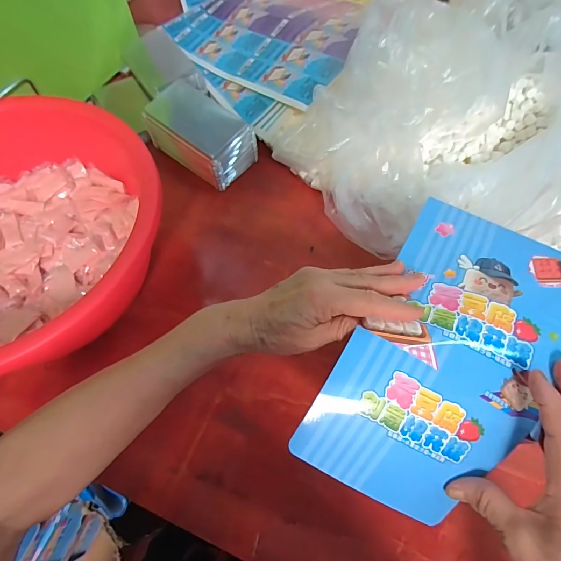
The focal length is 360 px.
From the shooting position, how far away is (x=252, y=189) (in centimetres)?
51.6

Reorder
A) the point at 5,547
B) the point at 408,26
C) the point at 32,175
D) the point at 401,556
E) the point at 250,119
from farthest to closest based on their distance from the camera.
1. the point at 250,119
2. the point at 32,175
3. the point at 408,26
4. the point at 401,556
5. the point at 5,547

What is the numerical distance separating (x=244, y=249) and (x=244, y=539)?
1.044 ft

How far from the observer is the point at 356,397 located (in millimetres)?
247

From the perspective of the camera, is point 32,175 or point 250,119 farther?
point 250,119

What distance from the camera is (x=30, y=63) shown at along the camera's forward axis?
1.585ft

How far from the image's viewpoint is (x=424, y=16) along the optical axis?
1.367 feet

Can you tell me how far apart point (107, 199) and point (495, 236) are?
1.416 feet

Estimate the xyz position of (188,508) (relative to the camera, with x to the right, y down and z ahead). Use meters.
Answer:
(-0.088, 0.219, 0.336)

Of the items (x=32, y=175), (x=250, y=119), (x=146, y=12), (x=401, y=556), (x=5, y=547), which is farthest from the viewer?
(x=146, y=12)

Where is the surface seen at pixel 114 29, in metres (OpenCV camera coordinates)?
(-0.248, -0.375, 0.564)

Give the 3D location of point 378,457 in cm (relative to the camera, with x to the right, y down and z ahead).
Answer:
(7.0, 12.7, 24.8)

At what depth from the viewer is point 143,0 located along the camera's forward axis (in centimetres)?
70.6

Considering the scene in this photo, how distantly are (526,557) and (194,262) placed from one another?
410 millimetres

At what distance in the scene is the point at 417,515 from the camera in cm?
26.0

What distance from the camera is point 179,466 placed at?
35.6 cm

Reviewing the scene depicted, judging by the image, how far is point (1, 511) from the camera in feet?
0.71

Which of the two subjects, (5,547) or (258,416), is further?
(258,416)

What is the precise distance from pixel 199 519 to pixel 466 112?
19.87 inches

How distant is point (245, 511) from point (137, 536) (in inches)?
16.91

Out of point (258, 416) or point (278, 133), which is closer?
point (258, 416)

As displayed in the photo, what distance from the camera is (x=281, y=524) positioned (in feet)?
1.09

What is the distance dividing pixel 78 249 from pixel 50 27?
305mm
